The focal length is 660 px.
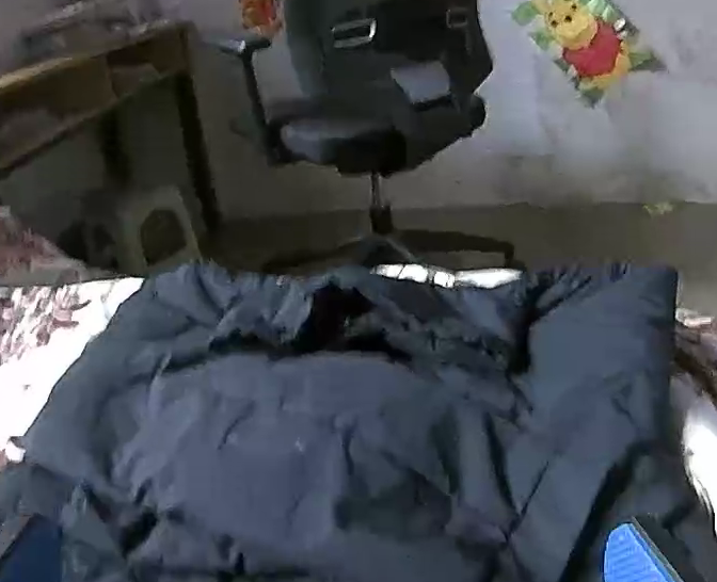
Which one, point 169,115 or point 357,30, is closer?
point 357,30

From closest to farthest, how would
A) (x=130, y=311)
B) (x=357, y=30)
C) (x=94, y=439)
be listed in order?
(x=94, y=439)
(x=130, y=311)
(x=357, y=30)

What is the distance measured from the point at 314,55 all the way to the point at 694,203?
1.43m

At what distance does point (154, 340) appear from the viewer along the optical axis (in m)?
0.52

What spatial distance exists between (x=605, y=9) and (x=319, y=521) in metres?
1.80

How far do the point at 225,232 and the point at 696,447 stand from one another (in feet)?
6.14

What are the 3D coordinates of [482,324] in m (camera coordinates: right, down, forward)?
(0.091, 0.024, 0.474)

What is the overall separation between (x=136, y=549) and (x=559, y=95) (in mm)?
1813

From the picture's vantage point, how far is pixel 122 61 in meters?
1.52

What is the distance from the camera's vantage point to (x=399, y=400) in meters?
0.41

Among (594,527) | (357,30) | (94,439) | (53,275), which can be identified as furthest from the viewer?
(357,30)

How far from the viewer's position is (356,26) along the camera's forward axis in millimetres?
1071

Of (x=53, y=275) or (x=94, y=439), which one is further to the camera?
(x=53, y=275)

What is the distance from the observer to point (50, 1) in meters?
1.68

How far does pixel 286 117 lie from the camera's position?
121.8 centimetres

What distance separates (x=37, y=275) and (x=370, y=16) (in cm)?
69.9

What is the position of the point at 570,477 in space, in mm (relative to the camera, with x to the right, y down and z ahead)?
(120, 104, 344)

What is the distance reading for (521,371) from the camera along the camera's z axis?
444 millimetres

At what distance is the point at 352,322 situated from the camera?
0.48 meters

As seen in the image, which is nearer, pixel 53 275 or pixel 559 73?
pixel 53 275

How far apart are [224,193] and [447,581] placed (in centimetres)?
196.4

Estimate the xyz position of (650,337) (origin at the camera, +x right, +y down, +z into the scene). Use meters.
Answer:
(0.202, 0.030, 0.420)

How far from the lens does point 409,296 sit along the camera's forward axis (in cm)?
48.8
